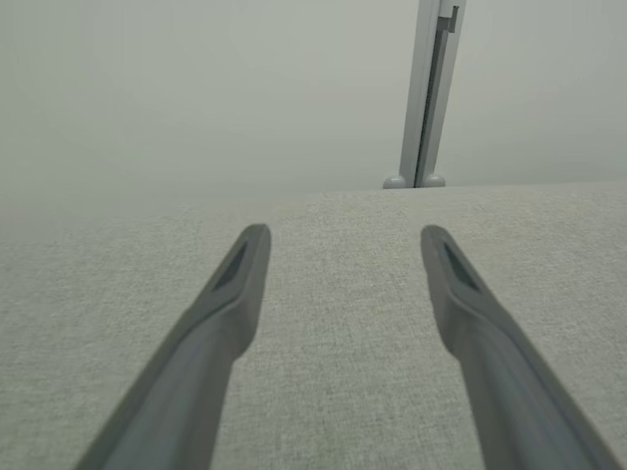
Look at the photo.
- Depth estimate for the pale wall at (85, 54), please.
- around 0.530 metres
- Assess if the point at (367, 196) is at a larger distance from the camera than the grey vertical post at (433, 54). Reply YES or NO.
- NO
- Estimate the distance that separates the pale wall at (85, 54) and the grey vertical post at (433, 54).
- around 0.482 metres
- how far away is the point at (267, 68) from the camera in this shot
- around 0.547 metres
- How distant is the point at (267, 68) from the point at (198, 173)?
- around 0.198 metres
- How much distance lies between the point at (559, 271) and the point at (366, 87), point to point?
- around 0.418 metres
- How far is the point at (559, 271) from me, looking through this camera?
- around 0.237 metres
